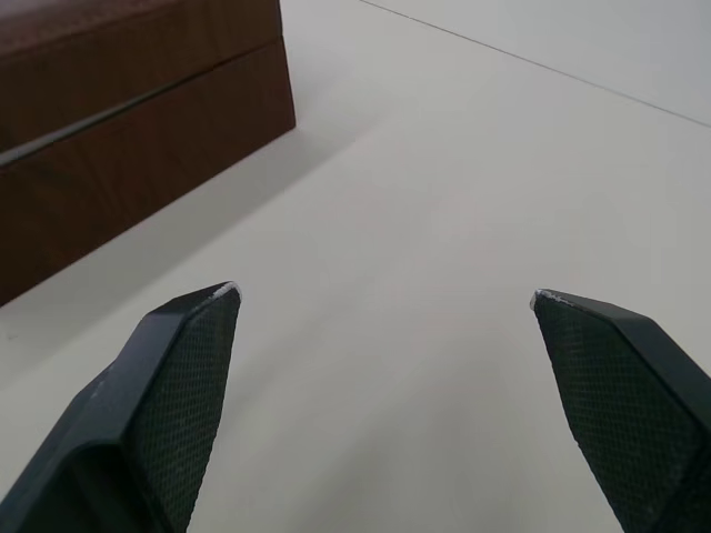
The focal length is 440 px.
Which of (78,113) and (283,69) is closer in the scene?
(78,113)

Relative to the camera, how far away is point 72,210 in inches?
6.89

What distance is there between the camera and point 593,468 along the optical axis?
0.255 feet

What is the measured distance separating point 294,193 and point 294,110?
0.073 m

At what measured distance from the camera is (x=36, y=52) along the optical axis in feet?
0.464

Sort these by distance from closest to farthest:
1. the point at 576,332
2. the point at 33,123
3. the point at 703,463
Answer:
the point at 703,463
the point at 576,332
the point at 33,123

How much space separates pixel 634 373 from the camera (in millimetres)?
67

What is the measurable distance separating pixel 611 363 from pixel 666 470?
0.055ft

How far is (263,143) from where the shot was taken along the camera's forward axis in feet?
0.767

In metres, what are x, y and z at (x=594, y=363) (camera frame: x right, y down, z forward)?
(0.043, 0.018, 0.077)

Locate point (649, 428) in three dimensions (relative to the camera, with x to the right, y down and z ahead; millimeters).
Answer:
(44, 25, 64)

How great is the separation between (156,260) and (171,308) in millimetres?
122

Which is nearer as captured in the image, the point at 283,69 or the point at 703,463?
the point at 703,463

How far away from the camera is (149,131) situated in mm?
182

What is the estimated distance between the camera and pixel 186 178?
20.8 cm

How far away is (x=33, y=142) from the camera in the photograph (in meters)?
0.153

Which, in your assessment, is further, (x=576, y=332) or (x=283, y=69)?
(x=283, y=69)

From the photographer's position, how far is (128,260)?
18.7 centimetres

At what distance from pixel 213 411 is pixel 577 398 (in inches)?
2.76

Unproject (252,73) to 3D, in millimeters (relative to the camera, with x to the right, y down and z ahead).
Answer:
(-48, -90, 204)

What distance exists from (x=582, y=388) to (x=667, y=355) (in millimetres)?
19

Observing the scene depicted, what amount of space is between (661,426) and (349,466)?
62mm

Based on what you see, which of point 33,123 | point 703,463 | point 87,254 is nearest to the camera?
point 703,463
